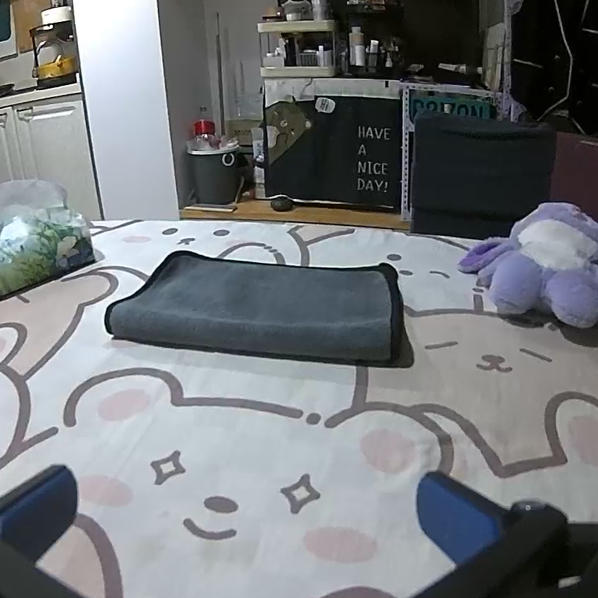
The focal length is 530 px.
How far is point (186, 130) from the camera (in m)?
2.32
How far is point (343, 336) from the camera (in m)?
0.47
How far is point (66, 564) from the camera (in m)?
0.31
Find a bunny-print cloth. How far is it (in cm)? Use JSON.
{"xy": [254, 486], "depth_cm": 36.7}
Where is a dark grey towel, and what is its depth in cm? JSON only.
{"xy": [211, 304], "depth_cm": 56.4}
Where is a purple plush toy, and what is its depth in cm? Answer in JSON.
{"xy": [553, 262], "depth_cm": 49.7}
